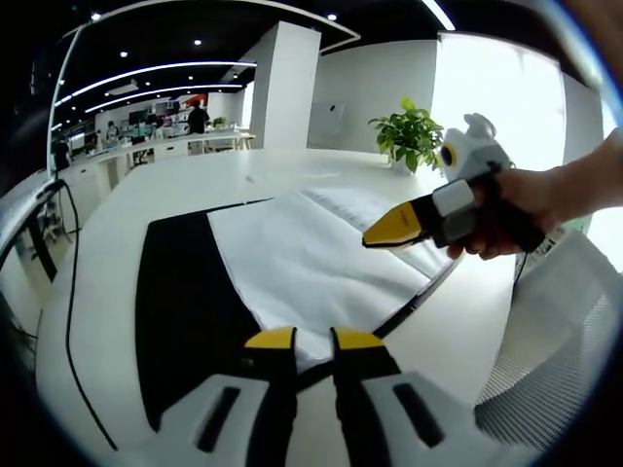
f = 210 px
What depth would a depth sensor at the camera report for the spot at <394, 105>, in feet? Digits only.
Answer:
7.5
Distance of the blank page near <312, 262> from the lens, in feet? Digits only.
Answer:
0.8
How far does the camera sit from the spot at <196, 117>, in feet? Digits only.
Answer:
10.7
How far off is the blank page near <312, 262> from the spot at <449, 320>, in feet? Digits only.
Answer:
0.6
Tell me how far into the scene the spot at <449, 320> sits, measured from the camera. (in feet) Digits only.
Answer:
0.6
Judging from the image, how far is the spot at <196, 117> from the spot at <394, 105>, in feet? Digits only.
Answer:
12.4
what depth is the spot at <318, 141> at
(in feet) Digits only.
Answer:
11.7
